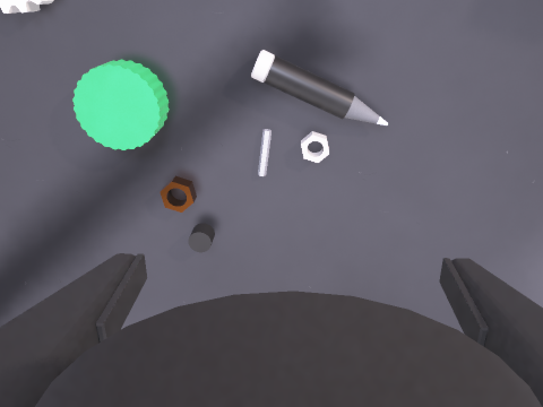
<question>Depth reading at the cap located at (120, 104), in cm? Answer in a sentence.</question>
<answer>The camera's distance to the cap located at (120, 104) comes out to 28.0 centimetres.</answer>
<question>I'd like the distance from the camera to the marker located at (311, 88). [cm] Answer in a sentence.</question>
<answer>The marker located at (311, 88) lies at roughly 27.1 centimetres from the camera.</answer>
<question>What distance is the nut located at (315, 155) from the camera at, in cm? Answer in a sentence.</question>
<answer>The nut located at (315, 155) appears at a camera distance of 29.9 centimetres.</answer>
<question>Estimate the distance that separates the nut located at (315, 155) and the surface at (405, 263). [cm] Answer in a sentence.</question>
<answer>Taking depth into account, the nut located at (315, 155) and the surface at (405, 263) are 10.5 centimetres apart.</answer>
<question>Estimate the camera's range to the surface at (444, 226). [cm] Answer in a sentence.</question>
<answer>From where the picture was taken, the surface at (444, 226) is about 31.9 centimetres away.</answer>
